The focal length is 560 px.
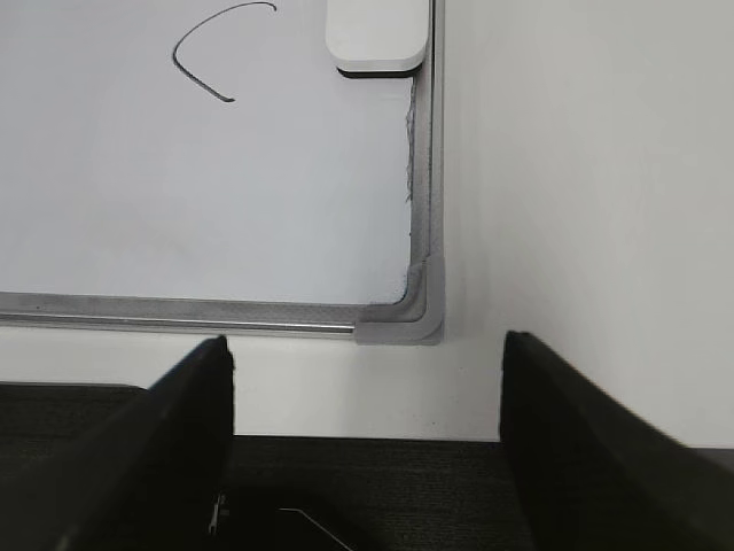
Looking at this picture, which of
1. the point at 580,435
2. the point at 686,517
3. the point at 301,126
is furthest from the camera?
the point at 301,126

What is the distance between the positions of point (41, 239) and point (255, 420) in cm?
17.2

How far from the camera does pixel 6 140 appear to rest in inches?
14.51

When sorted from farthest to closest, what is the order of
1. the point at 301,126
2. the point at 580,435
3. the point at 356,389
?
the point at 301,126
the point at 356,389
the point at 580,435

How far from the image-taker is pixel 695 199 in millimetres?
319

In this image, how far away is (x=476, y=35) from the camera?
14.65 inches

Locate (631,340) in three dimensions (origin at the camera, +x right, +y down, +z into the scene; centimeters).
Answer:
(13.6, 4.5, 29.6)

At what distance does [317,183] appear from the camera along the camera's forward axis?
336 millimetres

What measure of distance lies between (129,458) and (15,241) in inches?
12.74

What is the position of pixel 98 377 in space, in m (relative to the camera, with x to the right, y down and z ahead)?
(-0.151, 0.068, 0.315)

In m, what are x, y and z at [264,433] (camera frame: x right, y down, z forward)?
(-0.055, 0.094, 0.297)

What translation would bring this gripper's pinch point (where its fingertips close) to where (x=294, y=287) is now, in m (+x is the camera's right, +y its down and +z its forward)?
(-0.041, -0.007, 0.192)

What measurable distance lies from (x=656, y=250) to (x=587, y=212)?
4.1 centimetres

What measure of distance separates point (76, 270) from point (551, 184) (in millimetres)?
282

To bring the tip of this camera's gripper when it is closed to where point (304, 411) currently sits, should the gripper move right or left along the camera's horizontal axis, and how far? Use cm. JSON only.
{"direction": "left", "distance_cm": 3.3}

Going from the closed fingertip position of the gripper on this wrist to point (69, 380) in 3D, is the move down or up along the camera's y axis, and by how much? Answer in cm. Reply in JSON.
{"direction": "down", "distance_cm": 4.5}

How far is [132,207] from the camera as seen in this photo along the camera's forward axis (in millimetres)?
343

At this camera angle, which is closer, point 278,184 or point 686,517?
point 686,517

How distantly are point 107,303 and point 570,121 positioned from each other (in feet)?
0.96

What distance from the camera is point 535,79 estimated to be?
0.36 m

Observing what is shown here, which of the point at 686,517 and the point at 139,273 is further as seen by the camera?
the point at 139,273

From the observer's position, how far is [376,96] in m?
0.35

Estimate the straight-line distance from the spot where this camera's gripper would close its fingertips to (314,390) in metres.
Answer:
0.19

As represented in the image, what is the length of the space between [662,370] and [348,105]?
23.1cm

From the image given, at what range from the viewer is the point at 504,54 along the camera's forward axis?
1.197ft

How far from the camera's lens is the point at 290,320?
0.30 m

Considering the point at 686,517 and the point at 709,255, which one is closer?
the point at 686,517
